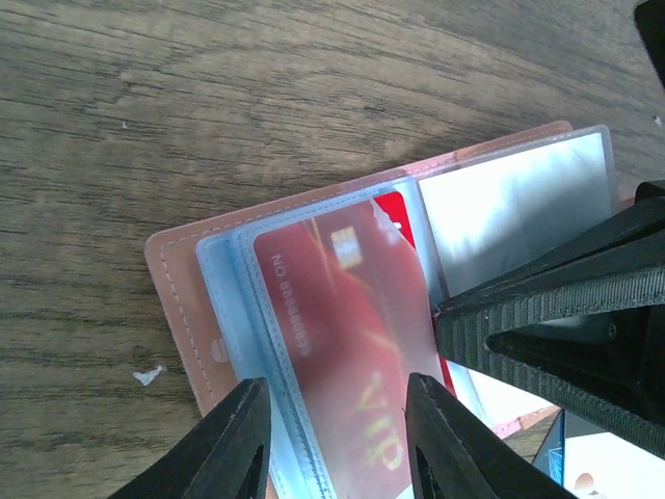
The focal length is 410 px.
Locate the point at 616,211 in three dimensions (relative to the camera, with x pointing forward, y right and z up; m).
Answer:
(0.136, 0.095, 0.014)

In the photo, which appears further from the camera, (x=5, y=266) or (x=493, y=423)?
(x=493, y=423)

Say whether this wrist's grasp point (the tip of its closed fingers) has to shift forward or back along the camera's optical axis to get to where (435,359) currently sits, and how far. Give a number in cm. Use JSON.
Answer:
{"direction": "forward", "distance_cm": 3.6}

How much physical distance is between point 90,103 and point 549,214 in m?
0.141

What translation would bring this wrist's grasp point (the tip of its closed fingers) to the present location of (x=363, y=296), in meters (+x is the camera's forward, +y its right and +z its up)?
(0.022, 0.007, 0.022)

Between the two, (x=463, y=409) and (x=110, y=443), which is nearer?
(x=463, y=409)

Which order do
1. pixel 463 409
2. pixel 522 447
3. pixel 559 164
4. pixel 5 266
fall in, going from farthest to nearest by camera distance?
pixel 522 447 → pixel 559 164 → pixel 5 266 → pixel 463 409

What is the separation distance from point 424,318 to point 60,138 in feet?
0.366

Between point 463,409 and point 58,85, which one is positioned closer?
point 463,409

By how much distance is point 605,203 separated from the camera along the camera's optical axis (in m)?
0.135

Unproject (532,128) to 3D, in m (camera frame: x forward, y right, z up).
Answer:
(0.167, 0.081, 0.051)

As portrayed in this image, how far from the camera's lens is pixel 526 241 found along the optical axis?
139 millimetres

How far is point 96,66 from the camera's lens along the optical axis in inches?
4.05

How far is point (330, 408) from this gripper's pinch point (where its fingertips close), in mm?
15

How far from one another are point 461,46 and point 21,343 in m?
0.168

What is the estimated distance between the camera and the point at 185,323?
109 mm

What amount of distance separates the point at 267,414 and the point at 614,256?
9.7cm

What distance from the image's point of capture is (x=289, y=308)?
0.342 feet

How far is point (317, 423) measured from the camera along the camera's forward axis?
0.106m

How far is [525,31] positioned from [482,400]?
0.149m

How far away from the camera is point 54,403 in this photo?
0.317ft

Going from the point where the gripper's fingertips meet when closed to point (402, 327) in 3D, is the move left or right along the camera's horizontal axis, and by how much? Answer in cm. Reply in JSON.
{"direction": "right", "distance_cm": 1.9}

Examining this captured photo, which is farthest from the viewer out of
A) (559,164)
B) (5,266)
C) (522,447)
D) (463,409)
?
(522,447)

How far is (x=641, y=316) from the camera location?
120 millimetres

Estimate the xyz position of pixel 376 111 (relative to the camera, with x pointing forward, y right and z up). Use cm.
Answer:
(13.6, 1.3, 4.7)

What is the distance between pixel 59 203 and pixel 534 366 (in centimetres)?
13.5

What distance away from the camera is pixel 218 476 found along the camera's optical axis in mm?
60
